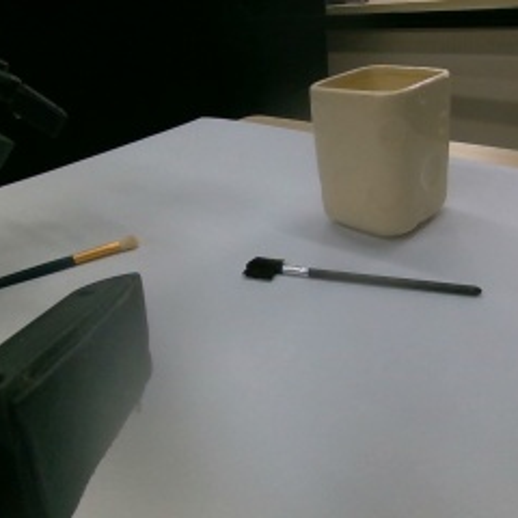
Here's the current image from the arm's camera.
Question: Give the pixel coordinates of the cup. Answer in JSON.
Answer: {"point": [380, 150]}

